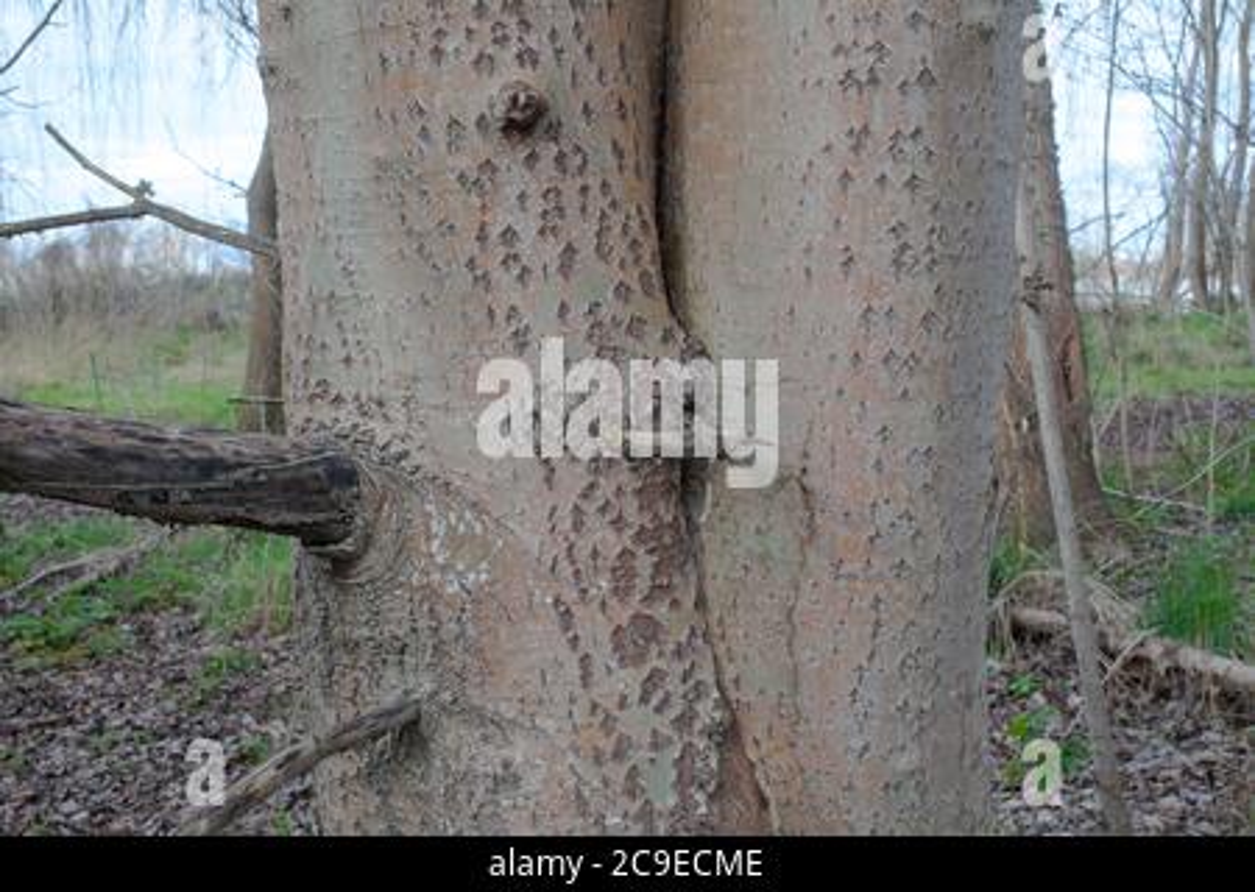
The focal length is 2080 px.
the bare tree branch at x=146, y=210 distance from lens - 1.89 m
